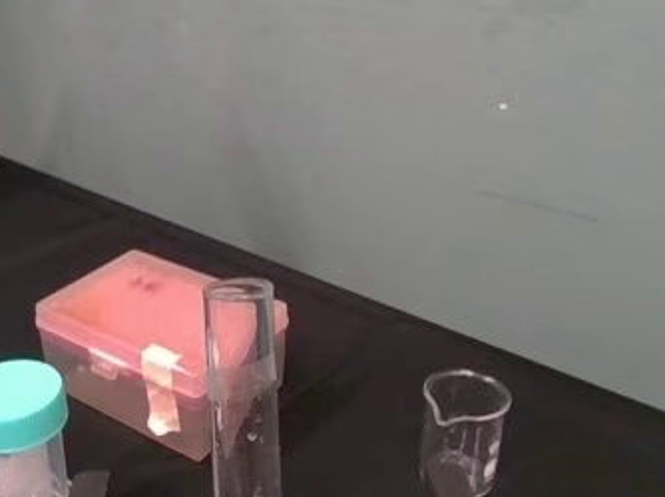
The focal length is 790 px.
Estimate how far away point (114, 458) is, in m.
0.40
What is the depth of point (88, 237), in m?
0.63
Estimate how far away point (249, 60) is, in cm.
90.8
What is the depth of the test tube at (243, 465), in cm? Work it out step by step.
Actual span: about 1.7 cm
Endpoints: (213, 467), (279, 464)
Span in pixels = sqrt((279 - 213)^2 + (467 - 464)^2) = 66 px
Depth = focal length * actual span / span in pixels = 790 * 1.7 / 66 = 20.3 cm
